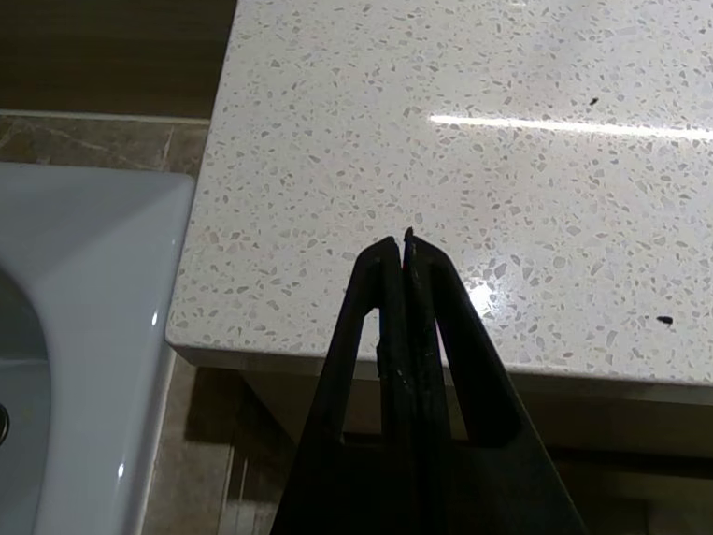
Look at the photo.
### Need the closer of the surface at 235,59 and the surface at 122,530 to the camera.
The surface at 235,59 is nearer.

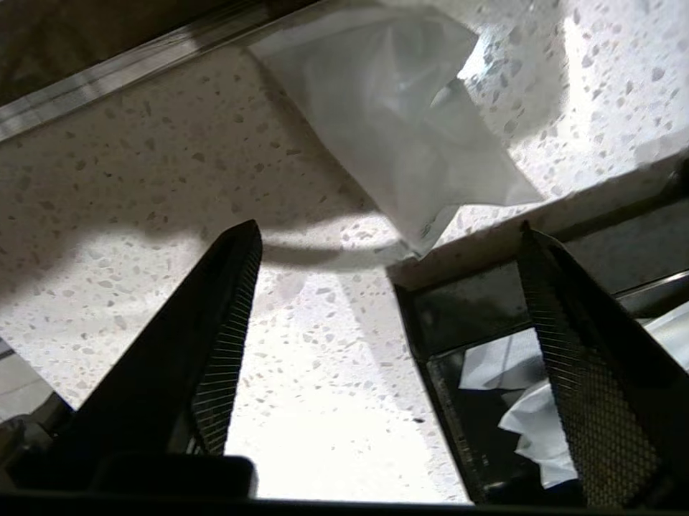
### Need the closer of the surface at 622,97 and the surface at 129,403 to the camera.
The surface at 129,403 is nearer.

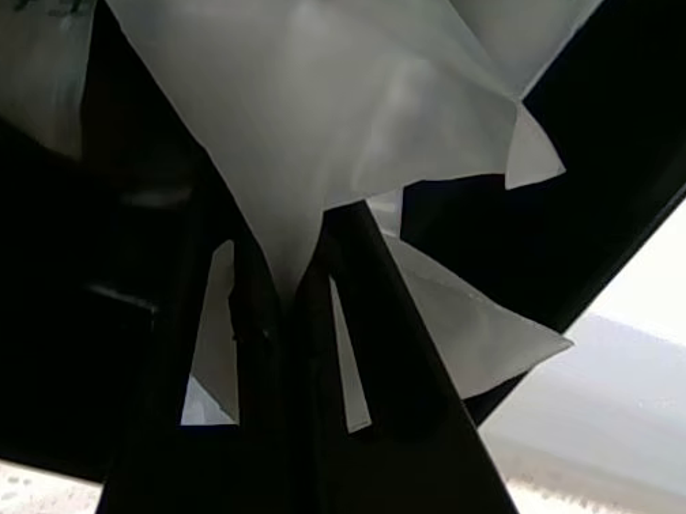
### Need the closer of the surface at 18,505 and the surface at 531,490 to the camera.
The surface at 18,505 is nearer.

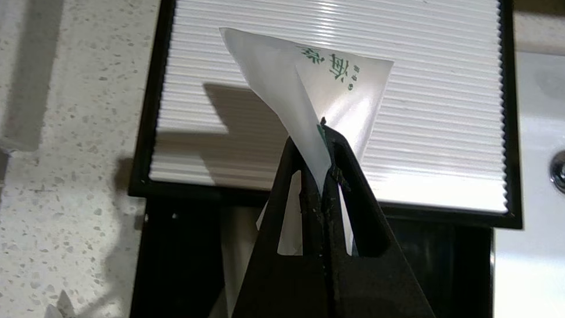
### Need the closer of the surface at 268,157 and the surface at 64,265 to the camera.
The surface at 268,157 is nearer.

